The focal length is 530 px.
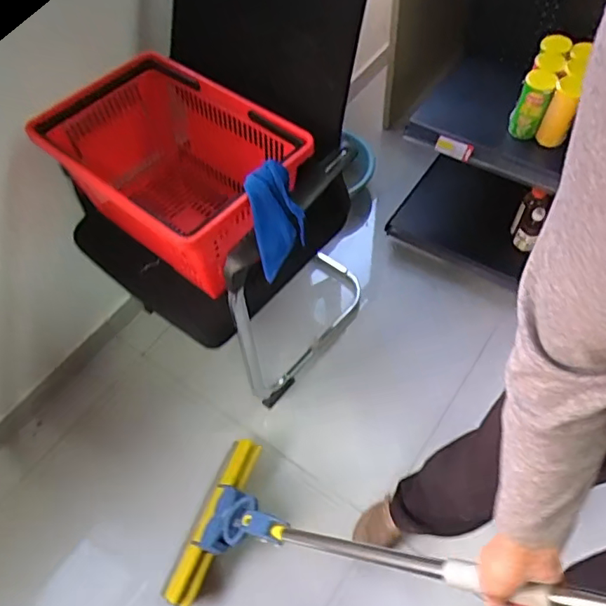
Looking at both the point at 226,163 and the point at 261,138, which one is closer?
the point at 261,138

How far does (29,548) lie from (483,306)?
132.1 cm

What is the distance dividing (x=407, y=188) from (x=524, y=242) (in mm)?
550

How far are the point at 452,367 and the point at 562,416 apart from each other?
3.429 ft

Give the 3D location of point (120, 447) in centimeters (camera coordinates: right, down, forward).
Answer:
(-50.4, 40.1, 147.3)

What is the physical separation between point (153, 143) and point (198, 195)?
5.54 inches

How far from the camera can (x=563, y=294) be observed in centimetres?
34.4

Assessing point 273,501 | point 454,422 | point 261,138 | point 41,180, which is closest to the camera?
point 261,138

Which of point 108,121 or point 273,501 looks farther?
point 273,501

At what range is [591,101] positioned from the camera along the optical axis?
0.24m

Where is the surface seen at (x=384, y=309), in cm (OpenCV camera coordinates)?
(23.5, 1.9, 154.2)

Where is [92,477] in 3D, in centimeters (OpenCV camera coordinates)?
(-56.4, 46.8, 142.6)

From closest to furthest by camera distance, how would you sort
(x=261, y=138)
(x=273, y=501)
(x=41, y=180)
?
(x=261, y=138), (x=41, y=180), (x=273, y=501)

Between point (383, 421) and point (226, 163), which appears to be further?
point (383, 421)

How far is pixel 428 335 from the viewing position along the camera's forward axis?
1.49m

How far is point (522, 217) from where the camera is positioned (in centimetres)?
144.0

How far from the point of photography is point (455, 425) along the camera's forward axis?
138.0 centimetres

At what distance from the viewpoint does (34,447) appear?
137.4cm

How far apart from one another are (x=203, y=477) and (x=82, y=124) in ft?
3.07

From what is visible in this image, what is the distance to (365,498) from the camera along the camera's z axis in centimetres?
127.8

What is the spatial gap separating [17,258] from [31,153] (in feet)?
0.91

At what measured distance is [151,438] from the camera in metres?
1.46

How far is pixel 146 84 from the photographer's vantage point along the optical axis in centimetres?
106.7
